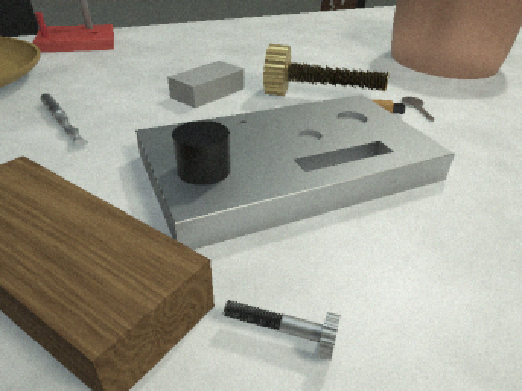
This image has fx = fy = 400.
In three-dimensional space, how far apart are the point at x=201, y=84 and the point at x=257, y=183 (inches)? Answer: 6.7
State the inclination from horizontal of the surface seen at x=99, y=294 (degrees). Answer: 0
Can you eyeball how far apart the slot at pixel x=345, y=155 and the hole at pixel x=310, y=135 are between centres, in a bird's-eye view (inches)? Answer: 1.4
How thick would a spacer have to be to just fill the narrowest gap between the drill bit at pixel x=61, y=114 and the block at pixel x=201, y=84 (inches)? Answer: 3.7
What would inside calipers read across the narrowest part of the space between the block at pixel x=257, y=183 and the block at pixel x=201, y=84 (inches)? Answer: 2.7
